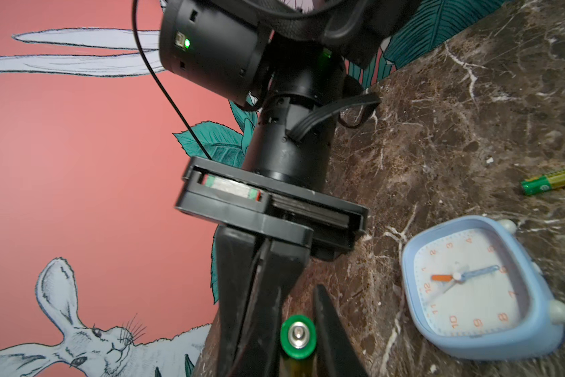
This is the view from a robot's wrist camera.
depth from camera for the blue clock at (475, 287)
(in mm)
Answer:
Roughly 176 mm.
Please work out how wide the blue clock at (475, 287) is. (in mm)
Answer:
Roughly 91 mm.
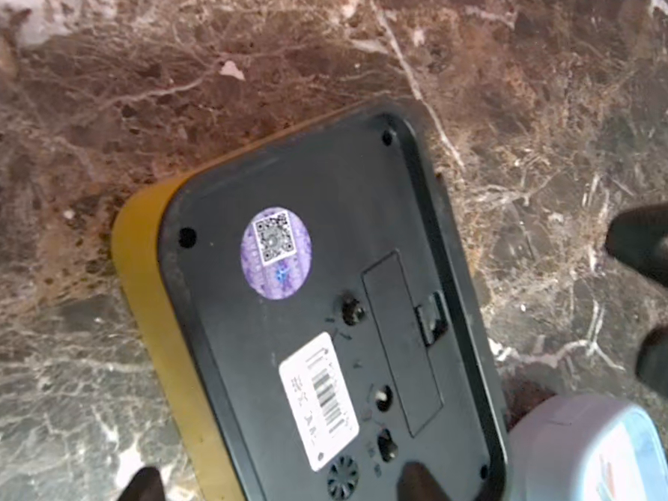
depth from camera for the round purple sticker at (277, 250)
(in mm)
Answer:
Roughly 138 mm.
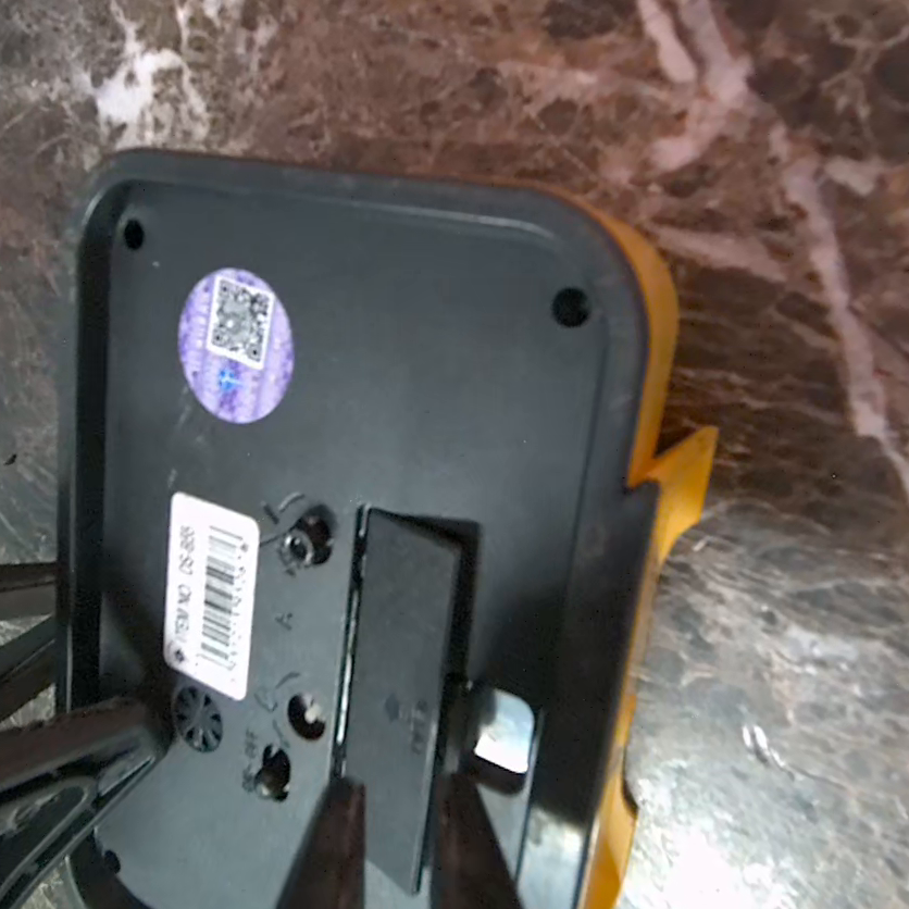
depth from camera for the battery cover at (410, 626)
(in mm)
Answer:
Roughly 108 mm.
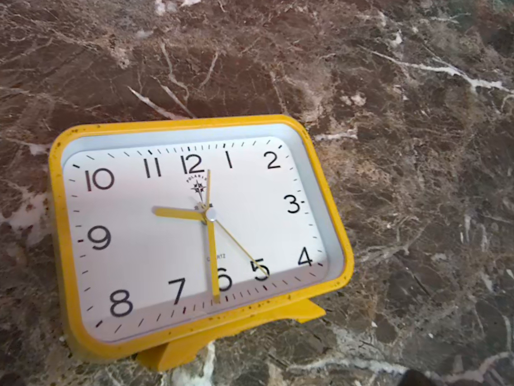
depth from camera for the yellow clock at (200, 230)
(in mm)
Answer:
Roughly 190 mm.
